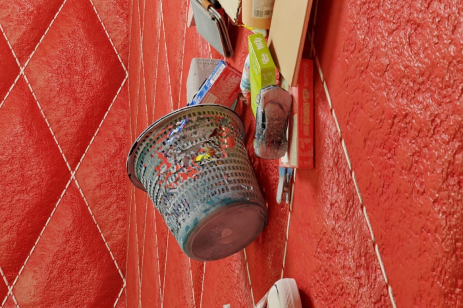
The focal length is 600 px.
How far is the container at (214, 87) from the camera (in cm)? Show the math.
Edge pixels: (187, 84), (240, 84)
Physical size ≈ 10.7 cm
Apparent size = 240 - 187 = 53 px
Distance = focal length · physical size / apparent size = 600 · 10.7 / 53 = 121.1 cm
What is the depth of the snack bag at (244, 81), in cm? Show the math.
Edge pixels: (248, 53), (248, 103)
Physical size ≈ 8.9 cm
Apparent size = 103 - 53 = 50 px
Distance = focal length · physical size / apparent size = 600 · 8.9 / 50 = 106.8 cm
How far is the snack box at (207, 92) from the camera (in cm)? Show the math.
Edge pixels: (199, 58), (171, 145)
Physical size ≈ 17.2 cm
Apparent size = √((199 - 171)² + (145 - 58)²) = 91 px
Distance = focal length · physical size / apparent size = 600 · 17.2 / 91 = 113.4 cm
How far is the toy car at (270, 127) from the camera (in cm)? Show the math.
Edge pixels: (276, 85), (268, 159)
Physical size ≈ 10.4 cm
Apparent size = √((276 - 268)² + (159 - 85)²) = 74 px
Distance = focal length · physical size / apparent size = 600 · 10.4 / 74 = 84.3 cm
